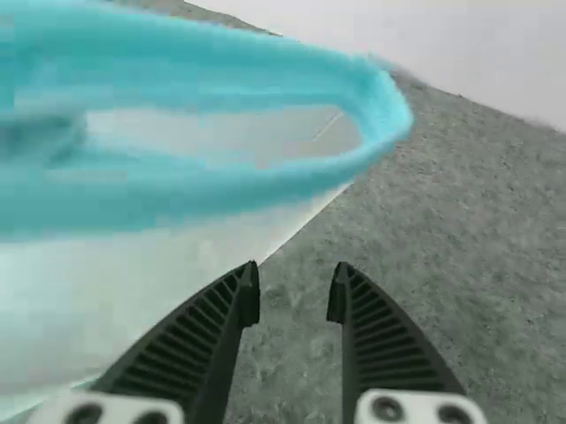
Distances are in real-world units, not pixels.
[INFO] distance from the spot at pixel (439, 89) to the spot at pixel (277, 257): 21.5 cm
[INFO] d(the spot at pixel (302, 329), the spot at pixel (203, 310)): 16.4 cm
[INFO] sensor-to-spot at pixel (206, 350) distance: 9.6 cm
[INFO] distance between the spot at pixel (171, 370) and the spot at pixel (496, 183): 30.3 cm
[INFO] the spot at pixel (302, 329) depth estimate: 26.0 cm
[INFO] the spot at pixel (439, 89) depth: 36.0 cm
